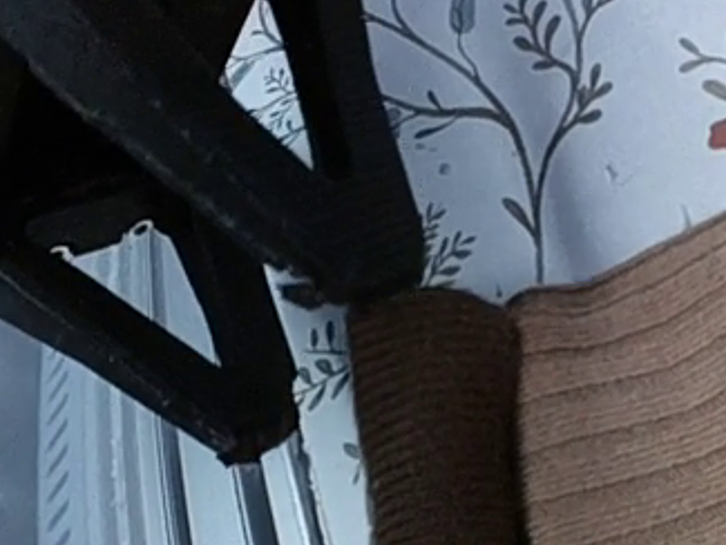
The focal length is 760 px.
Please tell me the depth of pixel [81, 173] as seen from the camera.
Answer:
About 14.1 cm
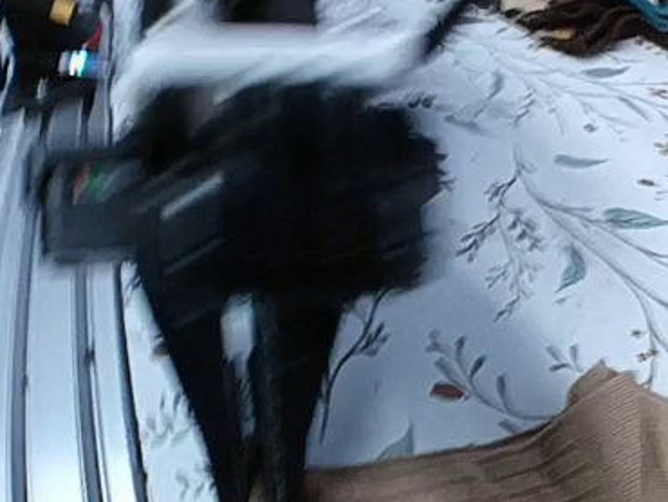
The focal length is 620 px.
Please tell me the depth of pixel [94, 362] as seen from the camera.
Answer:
About 21.9 cm
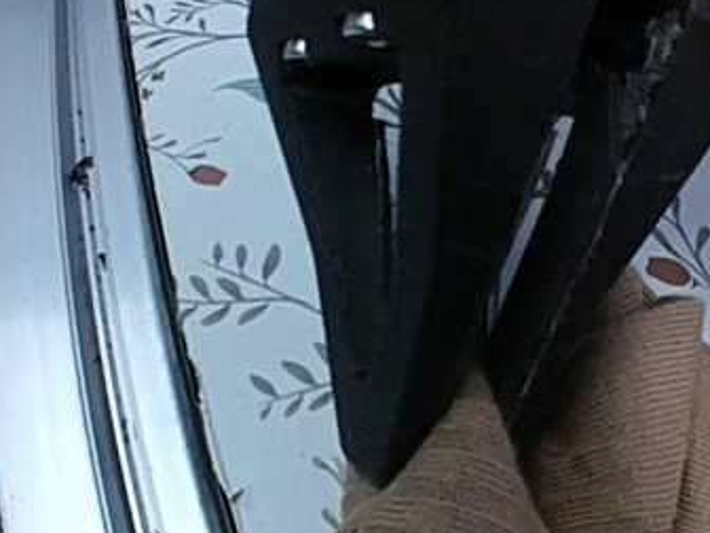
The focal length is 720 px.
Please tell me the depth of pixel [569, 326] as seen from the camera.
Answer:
About 9.5 cm
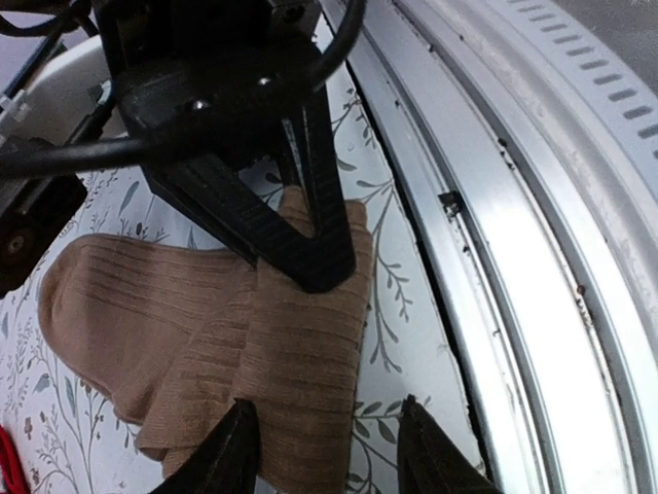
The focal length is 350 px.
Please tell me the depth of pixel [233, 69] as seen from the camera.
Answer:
About 9.4 cm
